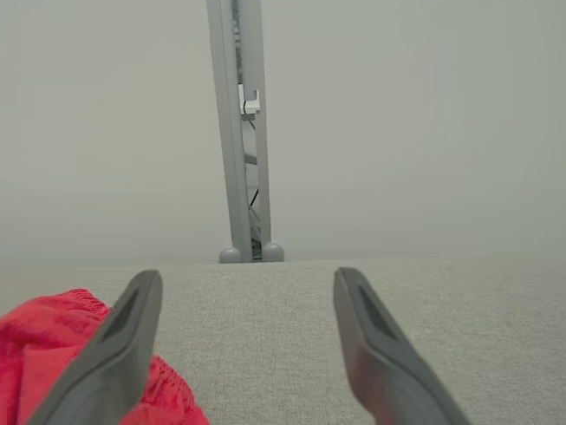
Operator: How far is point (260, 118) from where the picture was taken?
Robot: about 67.7 centimetres
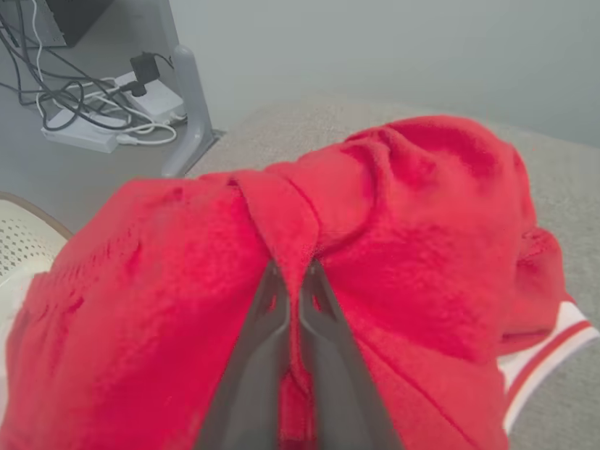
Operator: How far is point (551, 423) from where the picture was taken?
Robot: about 13.3 centimetres
